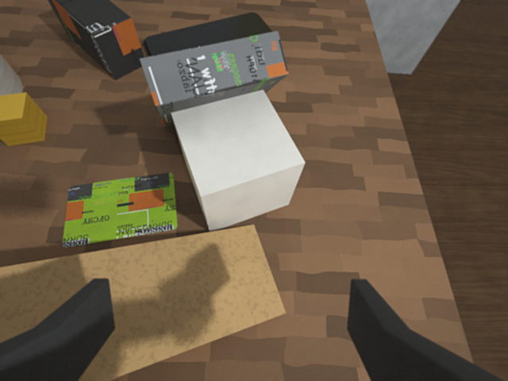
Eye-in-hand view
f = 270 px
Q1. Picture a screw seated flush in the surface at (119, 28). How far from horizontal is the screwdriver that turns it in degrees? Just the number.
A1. 0

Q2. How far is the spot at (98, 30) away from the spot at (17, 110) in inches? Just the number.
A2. 3.9

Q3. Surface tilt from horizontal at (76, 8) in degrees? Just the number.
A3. 0

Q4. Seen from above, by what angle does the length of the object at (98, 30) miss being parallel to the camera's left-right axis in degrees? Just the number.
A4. 45

